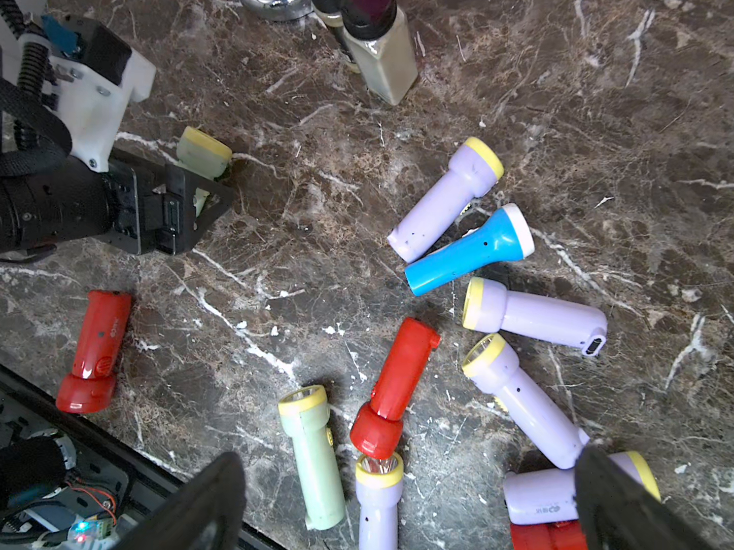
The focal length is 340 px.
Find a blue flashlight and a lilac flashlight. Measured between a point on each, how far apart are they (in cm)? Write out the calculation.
Blue flashlight: at (499, 242), depth ~ 29.5 cm
Lilac flashlight: at (476, 170), depth ~ 29.8 cm
Offset across the image ~ 6.2 cm
Depth offset = 29.8 - 29.5 = 0.3 cm
Distance = sqrt(offset across the image**2 + depth offset**2) = sqrt(6.2**2 + 0.3**2) = 6.2 cm
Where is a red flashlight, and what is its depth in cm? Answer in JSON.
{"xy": [378, 425], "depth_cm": 30.9}
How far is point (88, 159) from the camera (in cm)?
24.0
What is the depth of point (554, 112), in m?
0.333
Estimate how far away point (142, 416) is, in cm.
39.2
